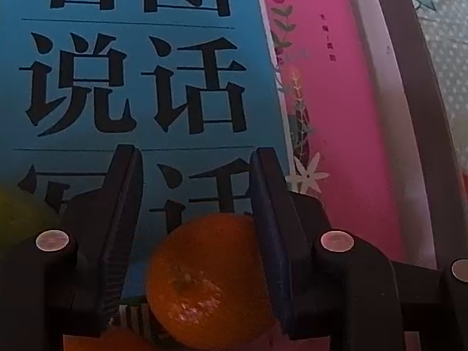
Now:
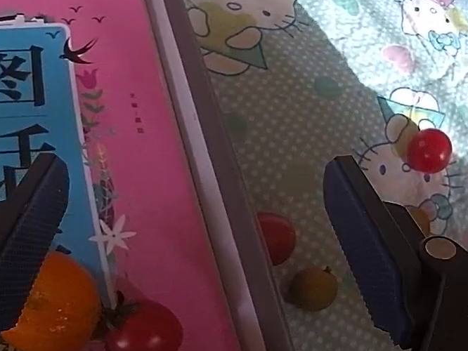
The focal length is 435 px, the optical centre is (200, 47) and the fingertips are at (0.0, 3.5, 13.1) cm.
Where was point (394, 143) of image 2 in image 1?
out of view
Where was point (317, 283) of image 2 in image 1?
out of view
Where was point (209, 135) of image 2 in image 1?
[409, 72]
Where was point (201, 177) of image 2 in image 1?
[390, 120]
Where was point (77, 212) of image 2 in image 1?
[271, 146]
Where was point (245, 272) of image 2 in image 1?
[438, 227]
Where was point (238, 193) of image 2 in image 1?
[443, 140]
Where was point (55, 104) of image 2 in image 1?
[242, 17]
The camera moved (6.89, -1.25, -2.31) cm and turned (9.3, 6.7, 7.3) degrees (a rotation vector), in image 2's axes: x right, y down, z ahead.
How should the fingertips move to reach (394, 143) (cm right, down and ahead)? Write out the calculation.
In image 1: out of view, so can't triangulate
Depth by eye ~ 26.8 cm
Right of the camera ~ 13.1 cm
Down from the camera ~ 6.5 cm
From the fingertips = (right, down, depth) - fingertips = (13.1, 6.5, 26.8) - (0.0, 3.5, 13.1) = (13.1, 3.0, 13.7) cm
Between the fingers? no
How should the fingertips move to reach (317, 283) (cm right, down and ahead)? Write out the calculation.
In image 1: out of view, so can't triangulate
Depth by eye ~ 17.8 cm
Right of the camera ~ 5.5 cm
Down from the camera ~ 11.2 cm
From the fingertips = (right, down, depth) - fingertips = (5.5, 11.2, 17.8) - (0.0, 3.5, 13.1) = (5.5, 7.7, 4.7) cm
Between the fingers? no
